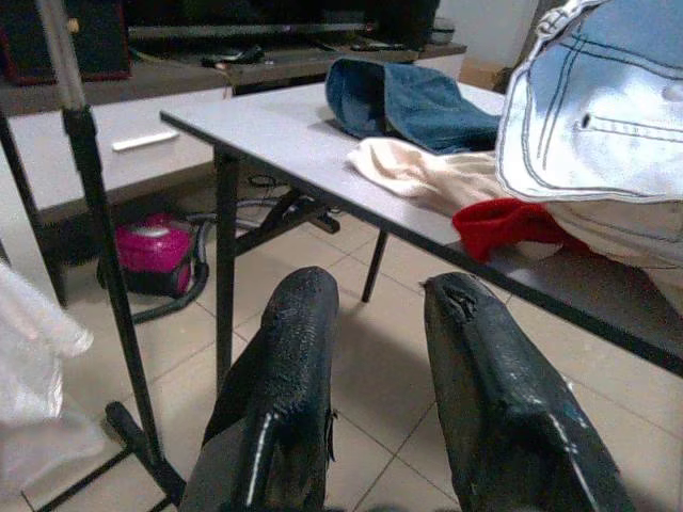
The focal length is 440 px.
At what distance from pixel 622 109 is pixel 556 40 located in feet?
0.223

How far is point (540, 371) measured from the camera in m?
0.062

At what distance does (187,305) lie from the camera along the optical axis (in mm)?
1217

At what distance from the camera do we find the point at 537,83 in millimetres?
305

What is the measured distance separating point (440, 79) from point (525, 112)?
0.463m

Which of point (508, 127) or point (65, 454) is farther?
point (65, 454)

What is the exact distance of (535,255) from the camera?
40.6cm

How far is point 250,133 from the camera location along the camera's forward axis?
1.947 feet

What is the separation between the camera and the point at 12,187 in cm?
83.5

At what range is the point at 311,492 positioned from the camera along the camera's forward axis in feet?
0.207

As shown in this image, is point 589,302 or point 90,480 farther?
point 90,480

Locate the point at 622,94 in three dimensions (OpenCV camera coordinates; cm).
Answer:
(19.9, -11.7, 30.8)

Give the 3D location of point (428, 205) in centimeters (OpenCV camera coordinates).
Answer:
(9.0, -5.7, 46.8)

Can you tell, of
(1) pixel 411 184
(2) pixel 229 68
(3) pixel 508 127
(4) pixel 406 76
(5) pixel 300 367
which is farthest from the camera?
(2) pixel 229 68

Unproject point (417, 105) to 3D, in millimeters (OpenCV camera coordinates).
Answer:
(111, -233, 659)

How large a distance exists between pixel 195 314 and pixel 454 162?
0.926 meters

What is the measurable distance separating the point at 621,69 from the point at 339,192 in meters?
0.272

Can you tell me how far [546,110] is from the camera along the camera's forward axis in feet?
1.004

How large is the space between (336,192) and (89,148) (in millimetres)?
279

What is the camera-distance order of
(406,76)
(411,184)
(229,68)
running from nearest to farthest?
(411,184) → (406,76) → (229,68)

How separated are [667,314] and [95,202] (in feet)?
1.964

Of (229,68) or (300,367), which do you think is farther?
(229,68)

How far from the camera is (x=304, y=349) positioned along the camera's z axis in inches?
2.59
